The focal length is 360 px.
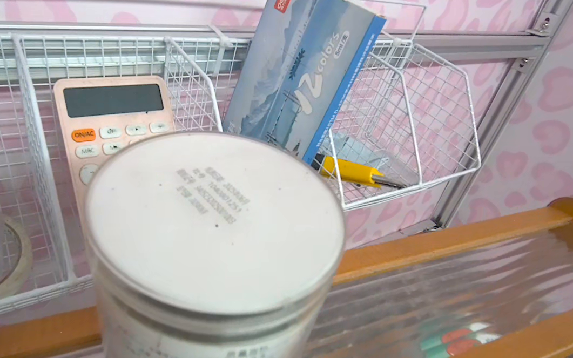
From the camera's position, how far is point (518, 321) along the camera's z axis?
9.82 inches

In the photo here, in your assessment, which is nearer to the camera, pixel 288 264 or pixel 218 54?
pixel 288 264

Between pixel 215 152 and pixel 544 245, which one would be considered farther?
pixel 544 245

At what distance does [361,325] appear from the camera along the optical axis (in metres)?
0.218

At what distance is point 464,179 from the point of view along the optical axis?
2.800ft

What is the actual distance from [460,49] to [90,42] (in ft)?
1.643

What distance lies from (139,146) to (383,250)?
201 millimetres

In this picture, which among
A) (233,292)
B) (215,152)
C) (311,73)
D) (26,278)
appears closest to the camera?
(233,292)

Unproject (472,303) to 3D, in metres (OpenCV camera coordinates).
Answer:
(0.119, 0.077, 0.254)

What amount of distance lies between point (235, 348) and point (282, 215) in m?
0.040

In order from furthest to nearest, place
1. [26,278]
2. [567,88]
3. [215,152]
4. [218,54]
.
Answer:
[567,88], [218,54], [26,278], [215,152]

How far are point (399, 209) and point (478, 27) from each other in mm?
314

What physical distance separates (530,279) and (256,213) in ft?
0.858

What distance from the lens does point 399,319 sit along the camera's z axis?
8.99 inches

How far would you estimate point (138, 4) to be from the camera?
0.304 meters

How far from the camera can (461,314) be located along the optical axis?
0.803ft

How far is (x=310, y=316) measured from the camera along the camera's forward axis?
107mm

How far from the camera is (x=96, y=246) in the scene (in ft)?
0.296

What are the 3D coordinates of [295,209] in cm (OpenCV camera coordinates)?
(0.2, 0.9, 11.9)

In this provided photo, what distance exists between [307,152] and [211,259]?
20.6 cm

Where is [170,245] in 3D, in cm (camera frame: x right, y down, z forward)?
(-3.2, 1.7, 9.5)

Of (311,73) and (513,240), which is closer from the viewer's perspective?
(311,73)

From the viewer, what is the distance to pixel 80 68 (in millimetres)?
252
